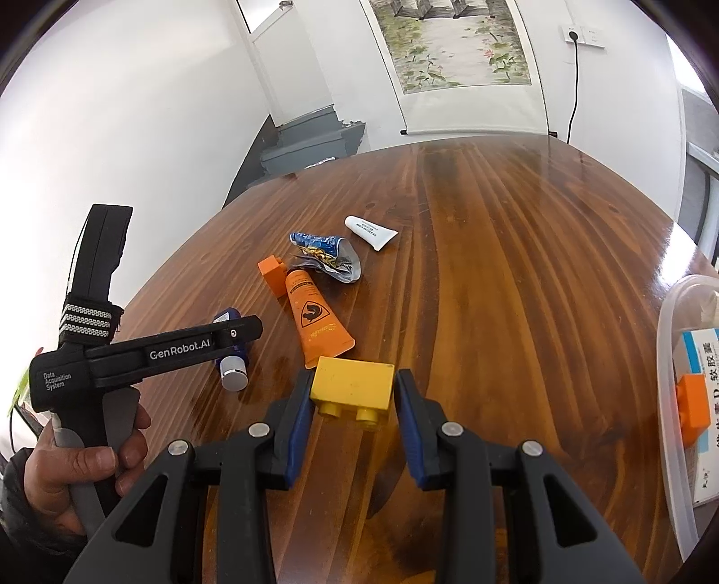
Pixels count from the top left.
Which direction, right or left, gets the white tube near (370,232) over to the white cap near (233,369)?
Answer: left
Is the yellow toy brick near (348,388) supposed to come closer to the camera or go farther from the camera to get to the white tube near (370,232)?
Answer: farther
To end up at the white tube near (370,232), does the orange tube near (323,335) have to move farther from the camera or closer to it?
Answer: farther
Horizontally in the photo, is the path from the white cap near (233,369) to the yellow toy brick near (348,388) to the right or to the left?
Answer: right
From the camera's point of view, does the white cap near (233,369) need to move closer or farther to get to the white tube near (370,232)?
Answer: farther
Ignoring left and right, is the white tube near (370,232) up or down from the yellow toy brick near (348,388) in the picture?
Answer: up
